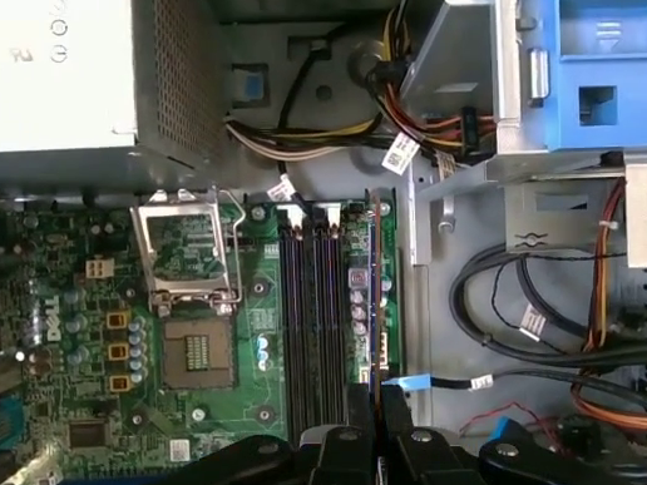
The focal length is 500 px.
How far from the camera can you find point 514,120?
0.141 meters

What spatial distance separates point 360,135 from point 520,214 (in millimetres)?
100

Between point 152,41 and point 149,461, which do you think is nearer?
point 152,41

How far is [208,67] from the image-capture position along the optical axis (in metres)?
0.239

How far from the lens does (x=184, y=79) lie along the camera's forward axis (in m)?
0.198

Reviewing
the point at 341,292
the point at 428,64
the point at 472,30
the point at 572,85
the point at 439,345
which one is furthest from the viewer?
the point at 439,345

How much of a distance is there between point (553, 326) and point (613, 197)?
3.60 inches

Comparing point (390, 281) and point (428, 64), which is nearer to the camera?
point (428, 64)

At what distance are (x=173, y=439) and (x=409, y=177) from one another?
0.682 ft

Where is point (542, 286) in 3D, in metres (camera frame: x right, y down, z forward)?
(0.133, 0.027, 0.296)

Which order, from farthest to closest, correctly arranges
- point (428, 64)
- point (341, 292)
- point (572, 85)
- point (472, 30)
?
point (341, 292) → point (428, 64) → point (472, 30) → point (572, 85)

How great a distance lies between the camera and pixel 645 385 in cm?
29.2

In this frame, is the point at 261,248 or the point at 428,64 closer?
the point at 428,64

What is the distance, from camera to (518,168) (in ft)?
0.522

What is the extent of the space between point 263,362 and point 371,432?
0.177 meters

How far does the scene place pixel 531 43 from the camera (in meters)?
0.139

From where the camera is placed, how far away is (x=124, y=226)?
0.288 metres

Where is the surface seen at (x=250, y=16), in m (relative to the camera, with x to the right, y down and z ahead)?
(-0.042, -0.131, 0.288)

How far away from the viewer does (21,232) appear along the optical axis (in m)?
0.290

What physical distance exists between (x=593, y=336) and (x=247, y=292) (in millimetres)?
189

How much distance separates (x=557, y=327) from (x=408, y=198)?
0.119 m

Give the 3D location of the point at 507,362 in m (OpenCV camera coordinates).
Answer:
(0.112, 0.073, 0.297)

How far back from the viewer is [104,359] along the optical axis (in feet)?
0.956
